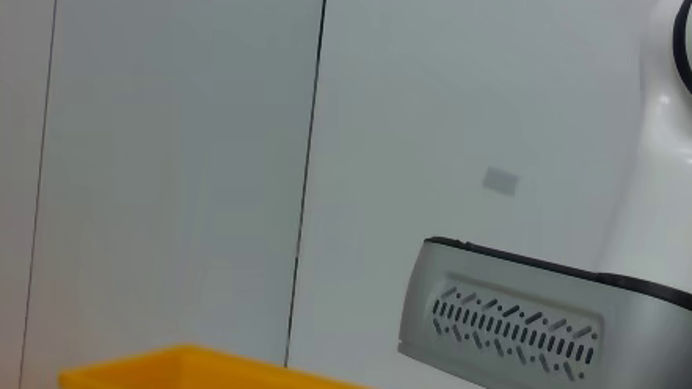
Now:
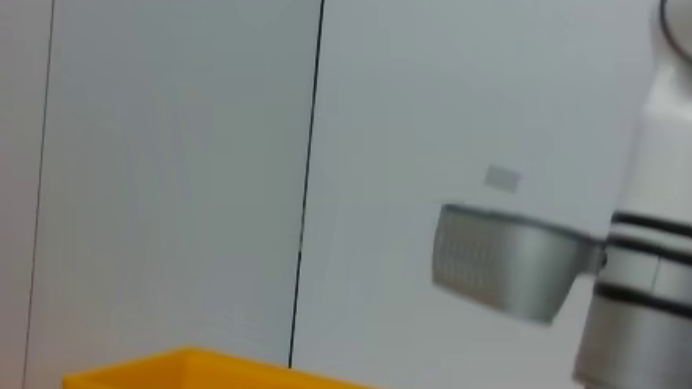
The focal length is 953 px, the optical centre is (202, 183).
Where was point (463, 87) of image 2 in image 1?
[463, 89]
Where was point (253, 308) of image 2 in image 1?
[250, 307]
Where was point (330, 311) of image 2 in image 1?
[327, 311]
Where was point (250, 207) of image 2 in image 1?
[249, 207]
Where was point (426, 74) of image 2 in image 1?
[426, 76]
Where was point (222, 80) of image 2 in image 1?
[222, 79]
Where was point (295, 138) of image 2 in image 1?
[295, 138]
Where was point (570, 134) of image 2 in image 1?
[569, 138]
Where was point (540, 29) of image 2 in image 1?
[541, 33]
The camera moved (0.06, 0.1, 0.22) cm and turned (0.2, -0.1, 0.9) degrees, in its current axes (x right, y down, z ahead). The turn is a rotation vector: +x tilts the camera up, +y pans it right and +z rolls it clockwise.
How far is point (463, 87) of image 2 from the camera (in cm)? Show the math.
In image 1: (463, 89)
Lens distortion: small
With the camera's turn undone = (463, 89) rotated by (-0.2, 0.1, -0.9) degrees = (463, 88)
Shift in y = 88 - 87 = 1 px, too small to triangulate
Estimated depth ≈ 90.6 cm
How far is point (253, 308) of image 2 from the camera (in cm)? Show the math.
In image 1: (250, 307)
Lens distortion: small
With the camera's turn undone = (250, 307) rotated by (-0.2, 0.1, -0.9) degrees = (254, 310)
Shift in y = 310 - 308 = 2 px, too small to triangulate
Estimated depth ≈ 91.9 cm
